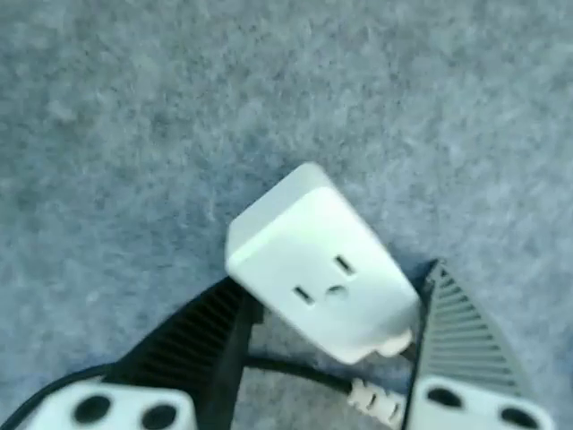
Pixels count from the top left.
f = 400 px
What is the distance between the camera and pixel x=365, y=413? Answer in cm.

about 12.7 centimeters

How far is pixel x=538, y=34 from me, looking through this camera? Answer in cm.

about 9.4 centimeters

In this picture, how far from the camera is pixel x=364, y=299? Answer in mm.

about 101 millimeters

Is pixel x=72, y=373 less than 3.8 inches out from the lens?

nope

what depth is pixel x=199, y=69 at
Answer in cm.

about 9.8 centimeters

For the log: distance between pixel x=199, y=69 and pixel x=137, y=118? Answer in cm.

about 2.0 centimeters

